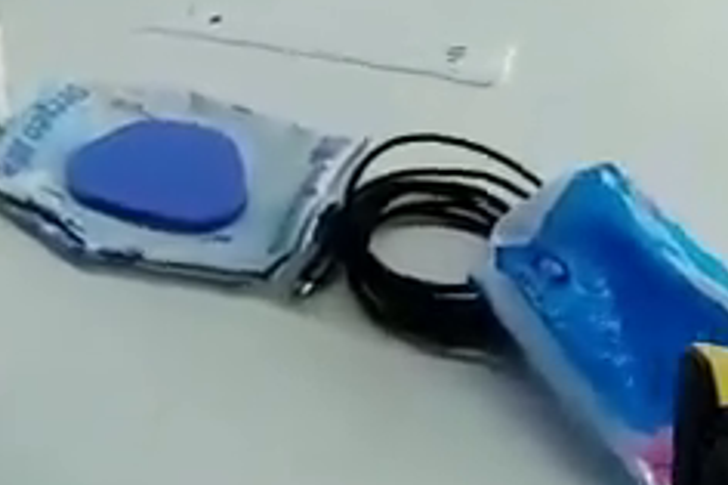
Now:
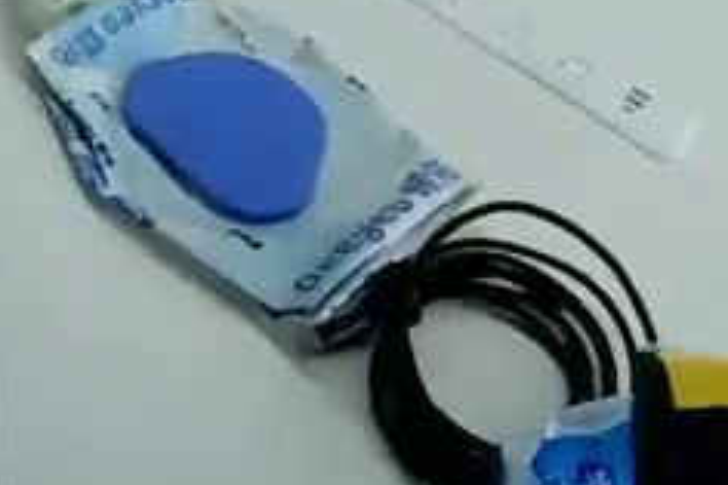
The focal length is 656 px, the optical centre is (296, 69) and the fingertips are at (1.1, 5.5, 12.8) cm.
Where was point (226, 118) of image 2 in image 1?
[158, 166]
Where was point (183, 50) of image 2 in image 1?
[99, 133]
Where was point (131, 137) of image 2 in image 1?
[85, 208]
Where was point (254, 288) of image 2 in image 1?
[238, 265]
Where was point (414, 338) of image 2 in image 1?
[373, 250]
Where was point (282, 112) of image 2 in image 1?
[198, 146]
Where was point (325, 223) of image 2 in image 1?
[268, 205]
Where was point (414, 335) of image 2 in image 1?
[372, 248]
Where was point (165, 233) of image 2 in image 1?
[150, 259]
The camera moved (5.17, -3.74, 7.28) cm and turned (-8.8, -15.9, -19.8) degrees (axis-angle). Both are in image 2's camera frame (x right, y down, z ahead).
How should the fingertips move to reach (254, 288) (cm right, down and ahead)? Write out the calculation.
Same point in image 1: (238, 265)
Lens distortion: small
Without the rotation = (238, 265) rotated by (8.8, 15.9, 19.8) degrees = (373, 162)
Disparity in y = 162 - 288 = -126 px
Pixels from centre = 162 - 69 = 93 px
Depth = (focal length · move down - pixels from centre · move ahead) / disparity = (656 · (-3.74) - 93 · 7.28) / (-126) = (-2453.44 - 677.04) / (-126) = -3130.48 / (-126) = 24.8 cm
Right of the camera ≈ -1.7 cm
Down from the camera ≈ 8.7 cm
From the fingertips = (right, down, depth) - fingertips = (-1.7, 8.7, 24.8) - (1.1, 5.5, 12.8) = (-2.8, 3.2, 12.0) cm
Between the fingers? no
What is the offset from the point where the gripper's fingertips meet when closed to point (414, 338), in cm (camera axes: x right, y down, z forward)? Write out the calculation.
Same point in image 1: (373, 250)
Lens distortion: too large to triangulate
Depth by eye ≈ 24.1 cm
Right of the camera ≈ 4.7 cm
Down from the camera ≈ 10.6 cm
From the fingertips = (right, down, depth) - fingertips = (4.7, 10.6, 24.1) - (1.1, 5.5, 12.8) = (3.6, 5.1, 11.3) cm
Between the fingers? no
